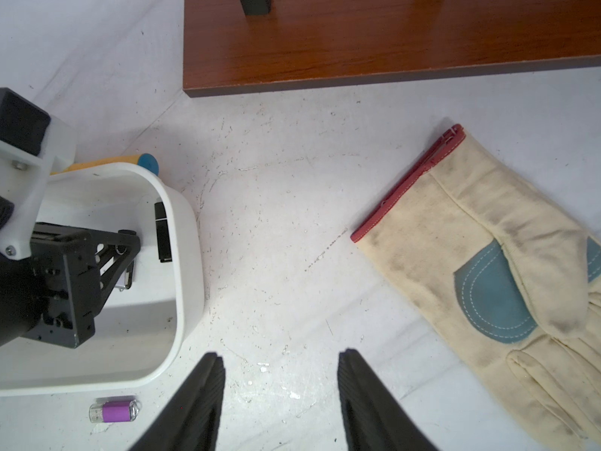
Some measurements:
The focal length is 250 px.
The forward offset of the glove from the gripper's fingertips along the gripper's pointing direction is 10.9 centimetres.
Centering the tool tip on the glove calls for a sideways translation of 17.4 centimetres right.
